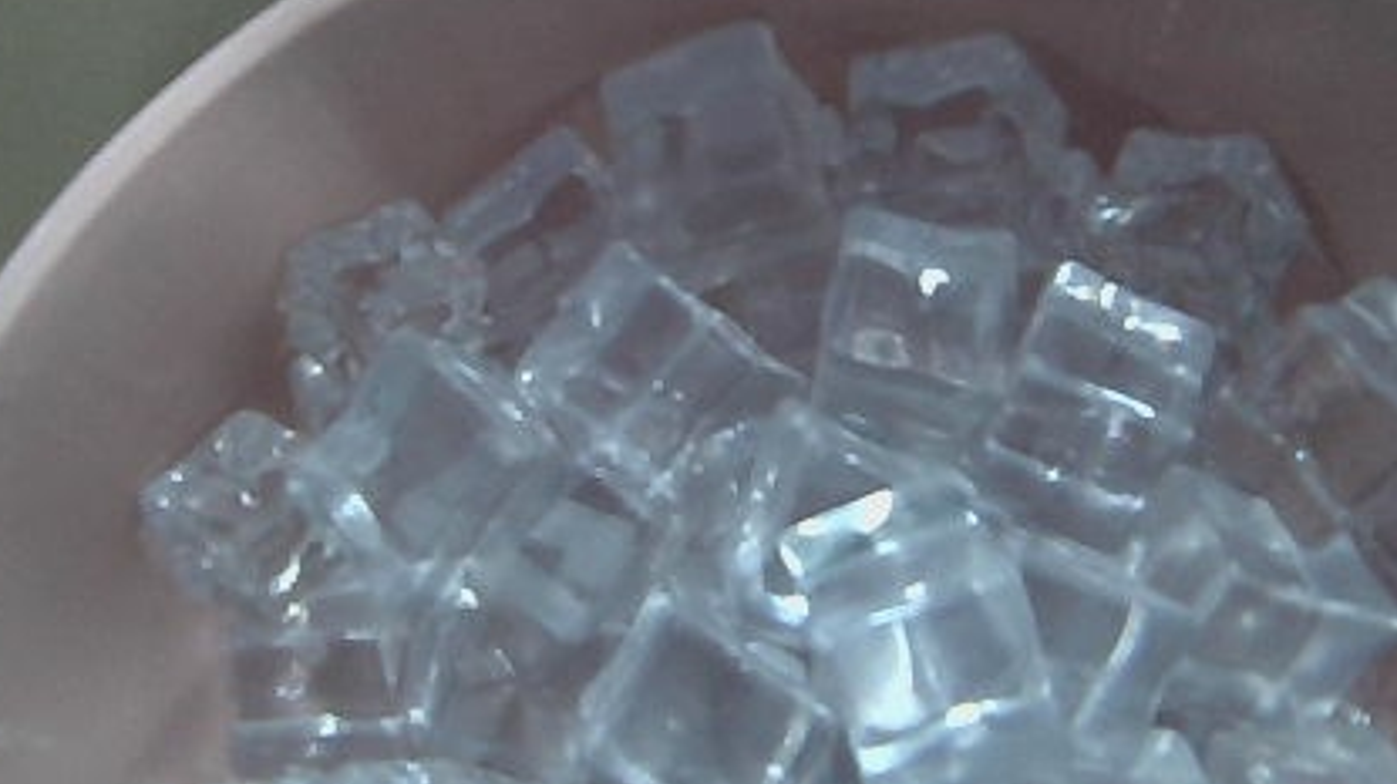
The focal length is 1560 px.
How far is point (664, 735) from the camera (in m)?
0.180
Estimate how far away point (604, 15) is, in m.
0.174
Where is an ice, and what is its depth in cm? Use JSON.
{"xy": [920, 294], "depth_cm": 18.2}
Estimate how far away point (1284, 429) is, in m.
0.181
